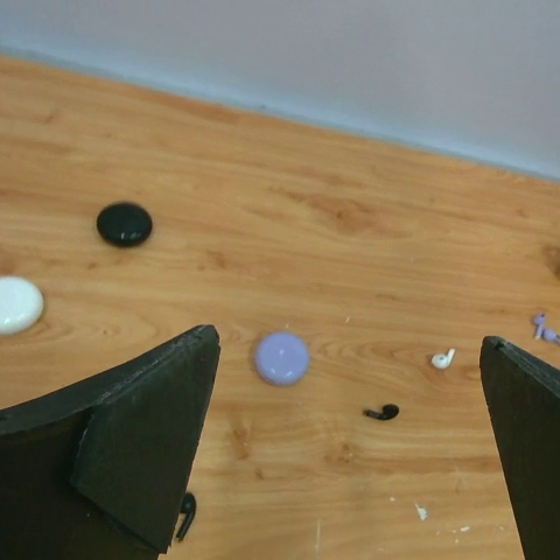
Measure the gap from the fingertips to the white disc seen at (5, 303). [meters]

0.347 meters

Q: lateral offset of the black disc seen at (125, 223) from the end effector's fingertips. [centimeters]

left: 21.8 centimeters

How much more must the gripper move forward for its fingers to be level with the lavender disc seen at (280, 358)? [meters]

0.129 meters

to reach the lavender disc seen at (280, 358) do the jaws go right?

no

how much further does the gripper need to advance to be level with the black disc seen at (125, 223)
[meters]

0.238 meters

